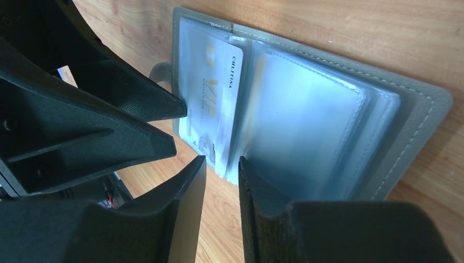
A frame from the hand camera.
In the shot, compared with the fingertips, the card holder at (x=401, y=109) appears higher.
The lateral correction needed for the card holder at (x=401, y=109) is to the right.
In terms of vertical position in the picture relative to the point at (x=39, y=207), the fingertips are further up.
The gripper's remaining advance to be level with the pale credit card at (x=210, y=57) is 1.8 in.
